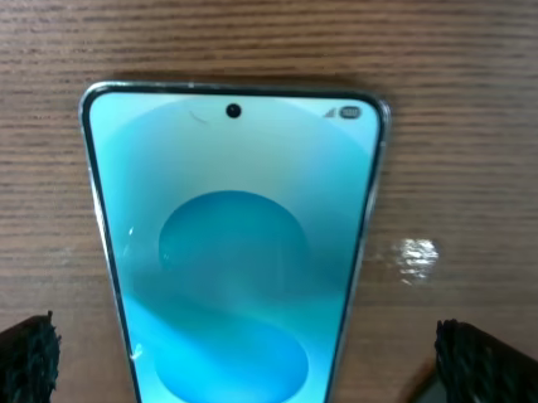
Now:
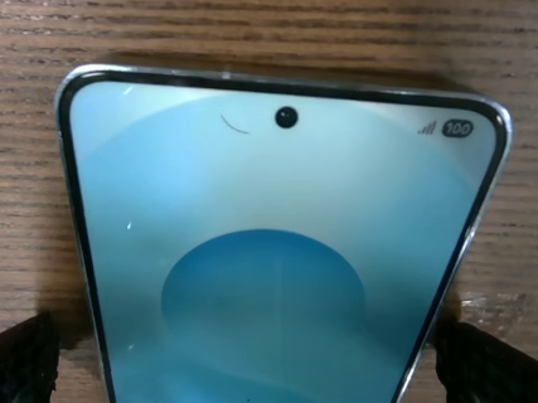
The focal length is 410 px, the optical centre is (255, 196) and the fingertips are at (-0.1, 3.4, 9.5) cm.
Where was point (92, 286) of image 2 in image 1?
[109, 246]
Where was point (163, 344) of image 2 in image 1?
[162, 286]
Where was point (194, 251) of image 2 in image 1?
[178, 210]
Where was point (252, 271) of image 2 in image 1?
[220, 222]
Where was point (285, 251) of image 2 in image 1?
[242, 205]
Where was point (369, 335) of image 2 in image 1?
[313, 268]
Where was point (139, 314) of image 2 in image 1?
[143, 263]
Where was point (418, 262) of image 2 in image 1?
[338, 211]
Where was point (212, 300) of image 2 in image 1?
[194, 246]
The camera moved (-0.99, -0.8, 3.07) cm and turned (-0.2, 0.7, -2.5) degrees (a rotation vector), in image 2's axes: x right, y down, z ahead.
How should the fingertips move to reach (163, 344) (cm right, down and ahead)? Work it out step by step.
Same point in image 1: (162, 286)
Lens distortion: small
With the camera's turn undone = (162, 286) rotated by (0.2, -0.7, 2.5) degrees = (153, 281)
Shift in y = 281 - 344 = -63 px
Pixels from centre = 281 - 196 = 85 px
Depth = (focal length · move down - pixels from centre · move ahead) / shift = (410 · (-0.8) - 85 · 3.07) / (-63) = (-328 - 260.95) / (-63) = -588.95 / (-63) = 9.3 cm
Right of the camera = (x - centre x) · depth / focal length = (163 - 255) · 9.3 / 410 = -2.1 cm
Down from the camera = (y - centre y) · depth / focal length = (344 - 196) · 9.3 / 410 = 3.4 cm
Offset = (right, down, depth) - fingertips = (-2.1, 3.4, 9.3) - (-0.1, 3.4, 9.5) = (-2.0, 0.0, -0.2) cm
If I closed now, would that point be between the fingertips? maybe
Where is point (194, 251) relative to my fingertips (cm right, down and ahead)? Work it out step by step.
Same point in image 1: (178, 210)
Lens distortion: small
With the camera's turn undone = (178, 210) rotated by (0.2, -0.7, 2.5) degrees = (172, 205)
Shift in y = 205 - 251 = -46 px
Pixels from centre = 205 - 196 = 9 px
Depth = (focal length · move down - pixels from centre · move ahead) / shift = (410 · (-0.8) - 9 · 3.07) / (-46) = (-328 - 27.63) / (-46) = -355.63 / (-46) = 7.7 cm
Right of the camera = (x - centre x) · depth / focal length = (194 - 255) · 7.7 / 410 = -1.1 cm
Down from the camera = (y - centre y) · depth / focal length = (251 - 196) · 7.7 / 410 = 1.0 cm
Offset = (right, down, depth) - fingertips = (-1.1, 1.0, 7.7) - (-0.1, 3.4, 9.5) = (-1.0, -2.4, -1.8) cm
If I closed now, would that point be between the fingertips? no
